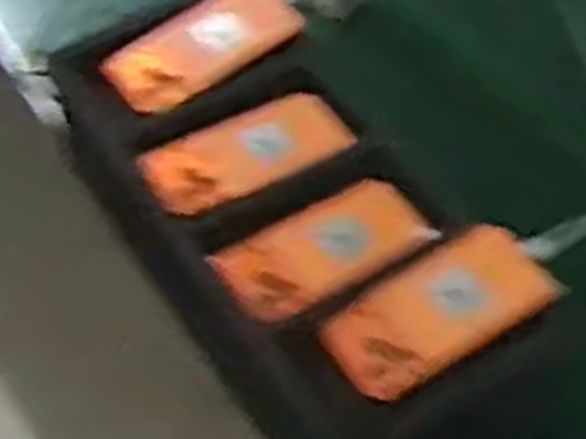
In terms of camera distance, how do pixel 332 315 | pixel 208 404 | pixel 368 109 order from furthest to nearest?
pixel 208 404 > pixel 368 109 > pixel 332 315

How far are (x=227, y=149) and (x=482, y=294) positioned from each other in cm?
25.8

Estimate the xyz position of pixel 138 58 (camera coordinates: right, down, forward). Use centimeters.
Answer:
(-14.0, -14.5, 103.9)

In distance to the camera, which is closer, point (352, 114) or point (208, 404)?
point (352, 114)

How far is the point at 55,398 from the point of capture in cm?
183.4

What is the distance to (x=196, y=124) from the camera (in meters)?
1.002

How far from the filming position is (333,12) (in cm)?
107.6

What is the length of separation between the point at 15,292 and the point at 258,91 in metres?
1.204

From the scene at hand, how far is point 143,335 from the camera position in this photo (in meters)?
1.826

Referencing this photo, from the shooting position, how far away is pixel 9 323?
2.025 m

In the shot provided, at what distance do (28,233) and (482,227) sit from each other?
1.450 metres

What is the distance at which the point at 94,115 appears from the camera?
1.067m

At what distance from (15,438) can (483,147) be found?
112.0cm

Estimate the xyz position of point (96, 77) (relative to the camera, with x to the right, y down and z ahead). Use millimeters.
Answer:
(-186, -134, 1085)

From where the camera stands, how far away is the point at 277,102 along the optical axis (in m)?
1.007

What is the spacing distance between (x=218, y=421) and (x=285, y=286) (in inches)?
32.40

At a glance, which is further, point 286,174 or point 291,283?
point 286,174

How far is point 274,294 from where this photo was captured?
0.886 m

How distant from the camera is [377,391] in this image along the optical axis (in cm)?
81.2

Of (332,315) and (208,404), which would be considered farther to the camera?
(208,404)

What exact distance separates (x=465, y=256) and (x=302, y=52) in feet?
0.865

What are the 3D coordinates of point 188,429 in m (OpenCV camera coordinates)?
(-0.156, 0.313, 1.680)

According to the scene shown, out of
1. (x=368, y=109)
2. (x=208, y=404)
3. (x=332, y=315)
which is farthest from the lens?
(x=208, y=404)
